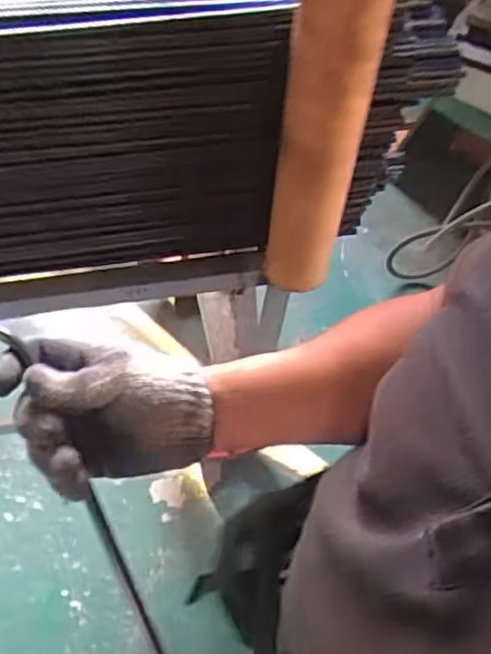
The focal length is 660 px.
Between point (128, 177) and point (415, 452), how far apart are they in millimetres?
585

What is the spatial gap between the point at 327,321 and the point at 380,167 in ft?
3.62

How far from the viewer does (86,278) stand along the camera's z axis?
0.97m

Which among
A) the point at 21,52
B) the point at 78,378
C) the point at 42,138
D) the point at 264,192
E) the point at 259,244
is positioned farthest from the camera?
the point at 259,244

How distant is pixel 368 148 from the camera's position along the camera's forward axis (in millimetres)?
867

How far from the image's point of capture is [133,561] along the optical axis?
1438mm

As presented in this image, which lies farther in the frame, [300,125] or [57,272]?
[57,272]

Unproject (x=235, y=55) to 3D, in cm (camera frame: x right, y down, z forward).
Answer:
(-1.1, -29.4, 70.3)

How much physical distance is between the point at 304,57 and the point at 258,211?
0.998 ft

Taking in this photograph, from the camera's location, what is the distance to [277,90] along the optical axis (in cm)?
75.9

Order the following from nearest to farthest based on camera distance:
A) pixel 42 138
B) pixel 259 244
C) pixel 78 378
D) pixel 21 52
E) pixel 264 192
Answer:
1. pixel 78 378
2. pixel 21 52
3. pixel 42 138
4. pixel 264 192
5. pixel 259 244

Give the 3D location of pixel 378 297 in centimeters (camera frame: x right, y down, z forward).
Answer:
(41.4, -9.5, 208.1)

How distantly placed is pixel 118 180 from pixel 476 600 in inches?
26.19

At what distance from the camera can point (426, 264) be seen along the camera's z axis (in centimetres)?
207.4

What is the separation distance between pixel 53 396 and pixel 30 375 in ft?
0.07

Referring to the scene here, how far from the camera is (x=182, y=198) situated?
0.87m

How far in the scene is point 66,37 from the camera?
0.64 meters

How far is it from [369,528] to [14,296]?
75.5 cm

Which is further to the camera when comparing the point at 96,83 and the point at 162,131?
the point at 162,131

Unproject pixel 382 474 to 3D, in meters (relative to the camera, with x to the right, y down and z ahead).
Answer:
(0.069, 0.075, 0.346)

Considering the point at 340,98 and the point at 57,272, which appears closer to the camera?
the point at 340,98

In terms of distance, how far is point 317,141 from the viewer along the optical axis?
27.41 inches

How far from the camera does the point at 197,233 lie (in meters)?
0.94
